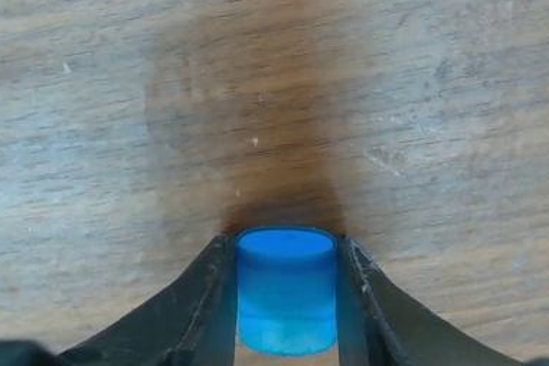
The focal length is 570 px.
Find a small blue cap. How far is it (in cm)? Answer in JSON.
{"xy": [286, 264], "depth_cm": 14.1}
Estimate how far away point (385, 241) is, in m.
0.15
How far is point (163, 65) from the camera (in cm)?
12.9
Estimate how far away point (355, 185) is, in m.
0.14
